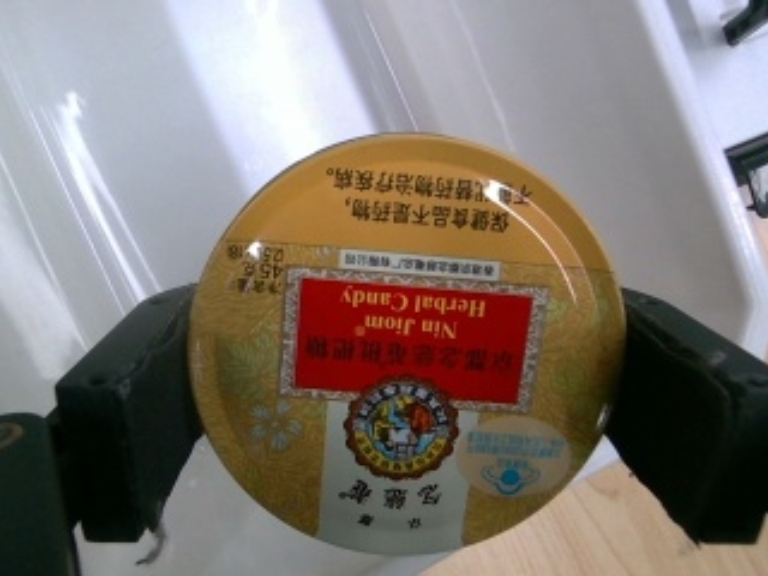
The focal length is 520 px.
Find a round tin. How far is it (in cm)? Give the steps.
Pixel: (406, 330)
Edges: (198, 293), (611, 396)
Apparent size = √((611 − 198)² + (396 − 293)²) = 426 px
True size ≈ 6.7 cm
Distance = focal length × true size ÷ apparent size = 520 × 6.7 ÷ 426 = 8.2 cm
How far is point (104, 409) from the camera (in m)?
0.064
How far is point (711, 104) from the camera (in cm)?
23.6
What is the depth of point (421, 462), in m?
0.084
